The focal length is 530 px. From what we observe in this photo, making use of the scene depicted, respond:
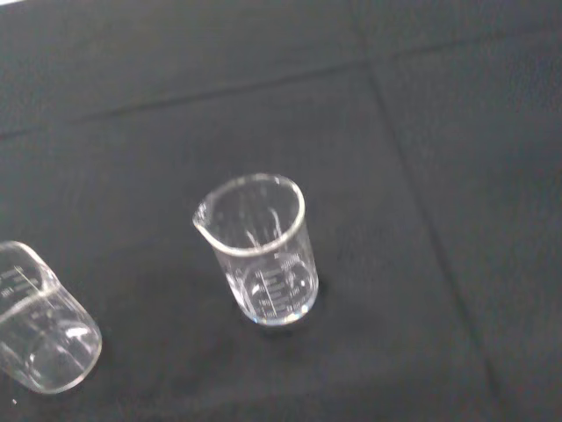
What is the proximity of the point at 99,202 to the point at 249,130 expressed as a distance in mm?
160

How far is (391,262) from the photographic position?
41.0 centimetres

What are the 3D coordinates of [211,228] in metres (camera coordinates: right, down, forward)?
(-0.047, 0.011, 0.348)

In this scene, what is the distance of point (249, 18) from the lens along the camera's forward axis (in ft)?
2.219

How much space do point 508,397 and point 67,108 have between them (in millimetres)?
528

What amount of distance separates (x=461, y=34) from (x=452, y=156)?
7.41 inches

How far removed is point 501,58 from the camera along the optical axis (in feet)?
1.798

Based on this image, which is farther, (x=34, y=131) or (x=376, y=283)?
(x=34, y=131)

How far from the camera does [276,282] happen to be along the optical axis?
349 mm

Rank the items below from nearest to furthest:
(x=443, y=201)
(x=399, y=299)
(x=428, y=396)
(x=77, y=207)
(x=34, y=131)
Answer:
1. (x=428, y=396)
2. (x=399, y=299)
3. (x=443, y=201)
4. (x=77, y=207)
5. (x=34, y=131)

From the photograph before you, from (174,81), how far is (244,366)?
364mm

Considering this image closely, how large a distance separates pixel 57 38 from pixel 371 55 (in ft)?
1.391

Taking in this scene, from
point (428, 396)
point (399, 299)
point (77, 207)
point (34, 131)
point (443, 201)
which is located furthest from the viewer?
point (34, 131)

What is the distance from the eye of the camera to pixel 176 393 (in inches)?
14.59

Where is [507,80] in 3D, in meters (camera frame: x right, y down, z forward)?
(0.217, -0.128, 0.525)

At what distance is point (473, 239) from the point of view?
412 millimetres

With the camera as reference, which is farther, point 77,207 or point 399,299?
point 77,207

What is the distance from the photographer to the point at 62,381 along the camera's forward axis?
379 mm

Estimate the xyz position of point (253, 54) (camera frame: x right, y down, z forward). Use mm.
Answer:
(-35, -182, 623)

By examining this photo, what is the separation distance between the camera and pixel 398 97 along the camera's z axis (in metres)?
0.534

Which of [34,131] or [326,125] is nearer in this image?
[326,125]

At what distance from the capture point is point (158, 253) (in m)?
0.454

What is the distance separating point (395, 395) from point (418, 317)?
5.8 cm
